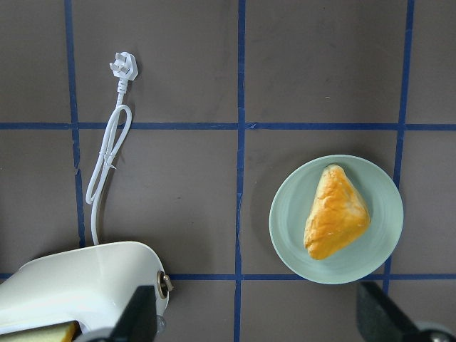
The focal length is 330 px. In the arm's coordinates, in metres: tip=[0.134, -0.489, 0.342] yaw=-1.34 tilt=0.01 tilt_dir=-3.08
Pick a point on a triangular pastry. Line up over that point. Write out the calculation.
Triangular pastry: at (338, 220)
Going straight down, the gripper lands at: (238, 185)
Offset right in the picture ≈ 0.136 m
Offset up in the picture ≈ -0.044 m
Picture right, in the arm's axes = (cos(yaw), sin(yaw)) = (cos(-1.34), sin(-1.34)) = (0.229, -0.973)
Picture up, in the arm's axes = (-sin(yaw), cos(yaw)) = (0.973, 0.229)
Move = offset right × picture right + offset up × picture up = 0.136 × (0.229, -0.973) + (-0.044) × (0.973, 0.229) = (-0.012, -0.142) m
New position = tip + move = (0.134, -0.489) + (-0.012, -0.142) = (0.122, -0.631) m
Distance to move = √((-0.012)² + (-0.142)²) = 0.143 m
Lined up to begin with (within 0.02 m)? 0.143 ≥ 0.02, so no
